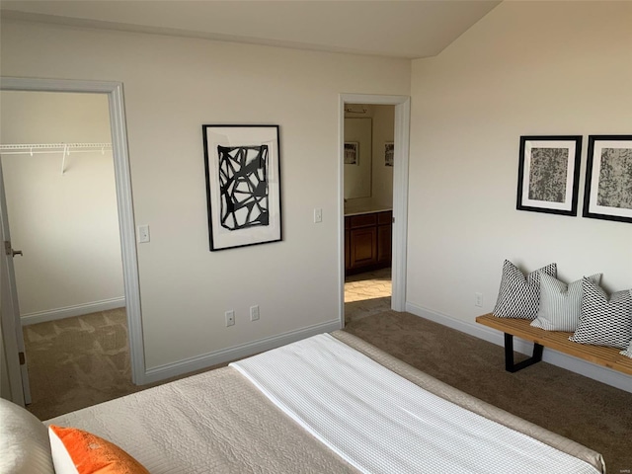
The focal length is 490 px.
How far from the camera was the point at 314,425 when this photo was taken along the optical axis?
1.92 meters

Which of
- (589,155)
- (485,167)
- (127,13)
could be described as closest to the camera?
(127,13)

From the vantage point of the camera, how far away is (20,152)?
4.44m

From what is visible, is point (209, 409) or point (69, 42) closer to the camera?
point (209, 409)

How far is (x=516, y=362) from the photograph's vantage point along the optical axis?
385 centimetres

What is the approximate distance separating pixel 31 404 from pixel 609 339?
377 centimetres

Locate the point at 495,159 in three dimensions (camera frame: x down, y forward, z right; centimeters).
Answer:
(-63, 399, 145)

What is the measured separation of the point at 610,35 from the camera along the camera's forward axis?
319cm

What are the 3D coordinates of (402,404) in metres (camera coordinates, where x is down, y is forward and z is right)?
(0.69, 2.04, 0.36)

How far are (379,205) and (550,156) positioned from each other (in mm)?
3273

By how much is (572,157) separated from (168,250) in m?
2.92

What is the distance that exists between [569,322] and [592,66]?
5.64 ft

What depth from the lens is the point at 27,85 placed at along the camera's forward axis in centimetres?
285

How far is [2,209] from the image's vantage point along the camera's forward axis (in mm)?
3027

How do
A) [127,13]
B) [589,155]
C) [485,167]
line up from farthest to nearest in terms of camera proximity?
1. [485,167]
2. [589,155]
3. [127,13]

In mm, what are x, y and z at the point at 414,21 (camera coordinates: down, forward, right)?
(-1568, 3590, 714)

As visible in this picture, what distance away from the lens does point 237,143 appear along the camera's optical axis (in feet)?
12.0

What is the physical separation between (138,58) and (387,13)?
66.6 inches

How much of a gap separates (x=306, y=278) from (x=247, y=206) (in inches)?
34.5

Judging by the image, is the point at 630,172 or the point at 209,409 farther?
the point at 630,172

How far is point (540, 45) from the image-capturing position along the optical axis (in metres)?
3.57

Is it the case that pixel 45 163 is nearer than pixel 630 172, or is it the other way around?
pixel 630 172

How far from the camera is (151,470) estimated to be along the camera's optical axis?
1.68 meters
